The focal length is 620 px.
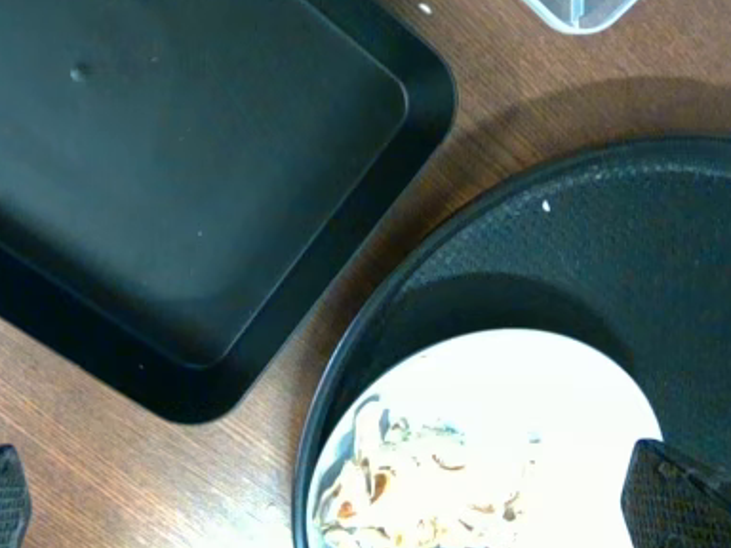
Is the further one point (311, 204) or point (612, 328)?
point (612, 328)

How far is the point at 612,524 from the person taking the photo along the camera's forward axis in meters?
0.35

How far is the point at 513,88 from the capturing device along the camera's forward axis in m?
0.29

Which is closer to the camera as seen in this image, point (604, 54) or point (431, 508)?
point (604, 54)

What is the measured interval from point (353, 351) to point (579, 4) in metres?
0.19

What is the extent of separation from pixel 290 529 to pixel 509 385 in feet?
0.45

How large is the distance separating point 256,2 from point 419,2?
0.241ft

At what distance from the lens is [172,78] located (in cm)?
26.3

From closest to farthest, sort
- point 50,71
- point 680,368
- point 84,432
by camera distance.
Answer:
point 50,71 < point 84,432 < point 680,368

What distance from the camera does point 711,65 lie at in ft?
1.01

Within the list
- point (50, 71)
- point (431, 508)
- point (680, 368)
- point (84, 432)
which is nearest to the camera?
point (50, 71)

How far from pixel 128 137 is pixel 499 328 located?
0.654 ft

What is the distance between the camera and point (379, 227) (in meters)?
0.30

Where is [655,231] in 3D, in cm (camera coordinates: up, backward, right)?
(2.2, -32.0, 14.7)

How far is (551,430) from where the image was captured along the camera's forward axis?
329 mm

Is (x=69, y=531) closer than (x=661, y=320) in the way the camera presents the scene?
Yes

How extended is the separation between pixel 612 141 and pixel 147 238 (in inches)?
8.97

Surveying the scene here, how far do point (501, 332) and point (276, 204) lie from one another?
0.12 metres

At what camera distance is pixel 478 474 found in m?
0.32

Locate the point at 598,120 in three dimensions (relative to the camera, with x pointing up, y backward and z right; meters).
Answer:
(0.075, -0.305, 0.113)

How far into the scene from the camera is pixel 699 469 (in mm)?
83

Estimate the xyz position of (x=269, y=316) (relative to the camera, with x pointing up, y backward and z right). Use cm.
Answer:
(-2.0, -29.0, -4.6)

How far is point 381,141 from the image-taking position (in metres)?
0.29
